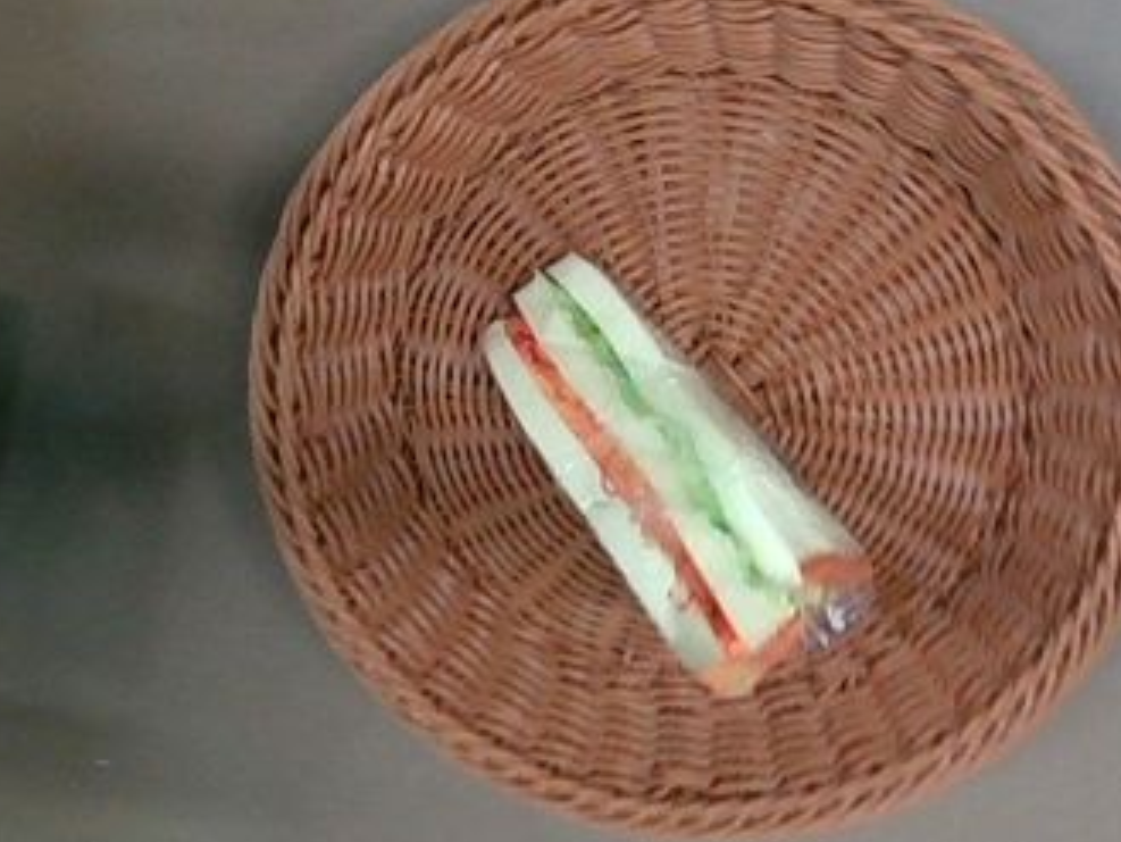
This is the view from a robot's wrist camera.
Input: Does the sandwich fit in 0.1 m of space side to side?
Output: yes
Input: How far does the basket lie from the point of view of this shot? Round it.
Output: 0.40 m
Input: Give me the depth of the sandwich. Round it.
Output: 0.38 m
